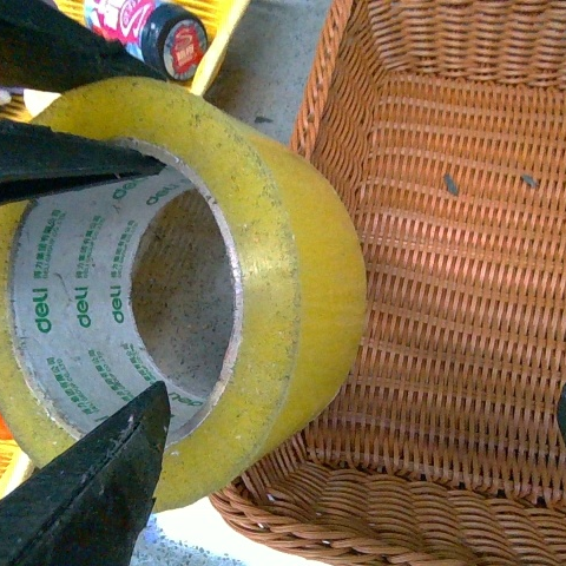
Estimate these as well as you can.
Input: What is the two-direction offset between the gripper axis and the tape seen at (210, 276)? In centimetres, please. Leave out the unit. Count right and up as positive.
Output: -7.8, -7.7
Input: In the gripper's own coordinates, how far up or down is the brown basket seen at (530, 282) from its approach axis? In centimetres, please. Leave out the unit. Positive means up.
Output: -6.5
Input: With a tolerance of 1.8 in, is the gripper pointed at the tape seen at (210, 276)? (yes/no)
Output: No
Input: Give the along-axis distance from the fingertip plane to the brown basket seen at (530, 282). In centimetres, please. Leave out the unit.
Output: 16.5
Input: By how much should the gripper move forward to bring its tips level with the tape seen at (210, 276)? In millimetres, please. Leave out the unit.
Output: 194
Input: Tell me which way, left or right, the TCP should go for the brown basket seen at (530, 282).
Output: right
